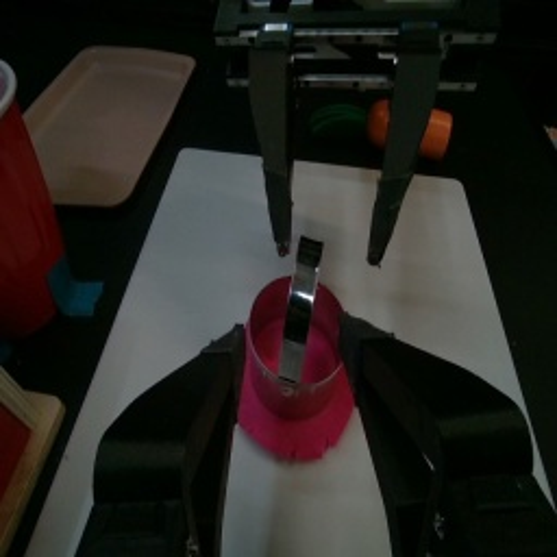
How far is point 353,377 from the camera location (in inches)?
5.05

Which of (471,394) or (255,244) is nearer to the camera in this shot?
(471,394)

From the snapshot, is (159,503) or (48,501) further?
(48,501)

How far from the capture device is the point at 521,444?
71 mm

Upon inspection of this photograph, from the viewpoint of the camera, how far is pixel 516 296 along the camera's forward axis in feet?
0.85

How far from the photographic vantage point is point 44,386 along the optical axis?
211 millimetres

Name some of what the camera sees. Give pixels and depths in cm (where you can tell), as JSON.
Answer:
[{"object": "flat pink tray", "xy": [122, 109], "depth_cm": 37.1}, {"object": "wire handle", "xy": [296, 366]}]

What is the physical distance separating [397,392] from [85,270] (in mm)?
248

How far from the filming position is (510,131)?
1.222 feet

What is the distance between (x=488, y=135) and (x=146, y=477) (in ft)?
1.38

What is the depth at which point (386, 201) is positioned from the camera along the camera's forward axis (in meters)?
0.18

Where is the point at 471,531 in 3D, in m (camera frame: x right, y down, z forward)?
(0.037, 0.036, 0.064)

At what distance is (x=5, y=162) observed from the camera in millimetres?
162

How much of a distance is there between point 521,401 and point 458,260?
9.2 centimetres

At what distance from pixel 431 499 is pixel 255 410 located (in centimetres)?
12.7

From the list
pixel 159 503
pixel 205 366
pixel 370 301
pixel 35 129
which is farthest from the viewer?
pixel 35 129

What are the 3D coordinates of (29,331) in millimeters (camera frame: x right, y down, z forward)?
(-162, 26, 219)

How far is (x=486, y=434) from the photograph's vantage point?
71 millimetres
